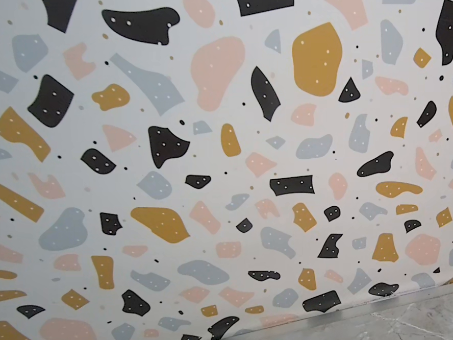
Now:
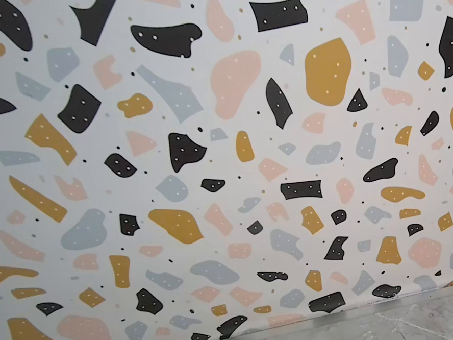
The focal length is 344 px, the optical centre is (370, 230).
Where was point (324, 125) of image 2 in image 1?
[314, 117]
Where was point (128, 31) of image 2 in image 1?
[100, 17]
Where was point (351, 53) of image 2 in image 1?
[342, 39]
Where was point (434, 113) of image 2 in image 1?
[432, 103]
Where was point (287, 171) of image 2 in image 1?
[277, 166]
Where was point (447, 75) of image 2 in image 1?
[444, 62]
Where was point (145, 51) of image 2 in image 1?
[118, 38]
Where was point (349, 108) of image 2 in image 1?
[340, 99]
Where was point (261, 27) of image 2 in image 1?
[244, 11]
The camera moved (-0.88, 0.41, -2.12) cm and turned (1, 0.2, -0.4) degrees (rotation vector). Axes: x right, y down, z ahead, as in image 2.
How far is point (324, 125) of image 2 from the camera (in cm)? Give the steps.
Match in image 1: (314, 117)
Lens distortion: small, but non-square pixels can throw off triangulation
Estimated depth ≈ 41.6 cm
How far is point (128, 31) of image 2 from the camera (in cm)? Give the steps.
Match in image 1: (100, 17)
Lens distortion: small, but non-square pixels can throw off triangulation
Estimated depth ≈ 32.4 cm
